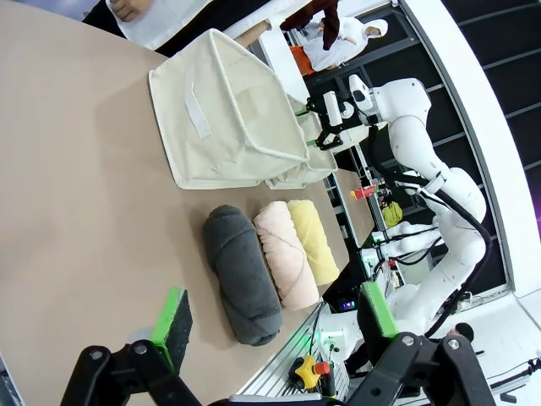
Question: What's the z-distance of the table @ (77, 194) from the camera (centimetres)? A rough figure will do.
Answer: The table @ (77, 194) sits about 29 cm away.

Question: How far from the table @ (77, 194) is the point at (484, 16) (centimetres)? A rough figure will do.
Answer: They're about 555 cm apart.

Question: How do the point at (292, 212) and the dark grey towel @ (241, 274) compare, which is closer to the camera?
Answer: The dark grey towel @ (241, 274), it seems.

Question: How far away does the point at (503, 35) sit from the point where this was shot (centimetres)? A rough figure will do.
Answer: Estimated at 320 cm.

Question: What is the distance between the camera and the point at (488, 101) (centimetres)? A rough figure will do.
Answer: I'd say 352 cm.

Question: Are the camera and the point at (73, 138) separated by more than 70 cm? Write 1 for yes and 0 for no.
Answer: 0

